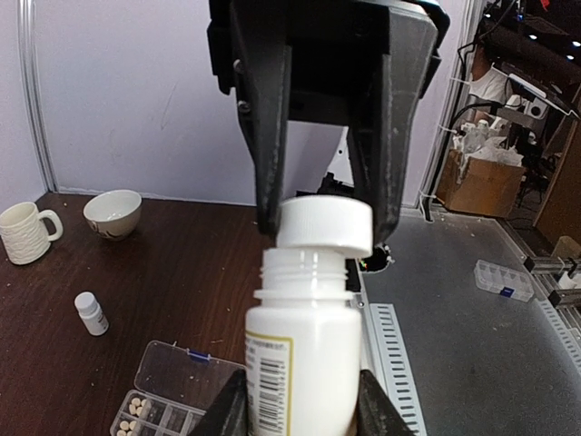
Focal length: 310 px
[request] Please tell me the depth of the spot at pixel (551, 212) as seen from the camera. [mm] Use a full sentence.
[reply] The depth of the spot at pixel (551, 212) is 2145mm.
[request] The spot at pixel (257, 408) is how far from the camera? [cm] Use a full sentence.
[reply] The distance from the camera to the spot at pixel (257, 408) is 7.0cm.
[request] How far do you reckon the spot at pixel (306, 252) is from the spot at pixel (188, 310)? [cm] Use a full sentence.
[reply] Measured point to point, the spot at pixel (306, 252) and the spot at pixel (188, 310) are 38.7cm apart.
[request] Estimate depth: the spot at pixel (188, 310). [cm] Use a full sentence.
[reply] The camera is separated from the spot at pixel (188, 310) by 41.0cm.
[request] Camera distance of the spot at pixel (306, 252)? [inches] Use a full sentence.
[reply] The distance between the lens and the spot at pixel (306, 252) is 3.0in.
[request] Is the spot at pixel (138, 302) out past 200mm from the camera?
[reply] yes
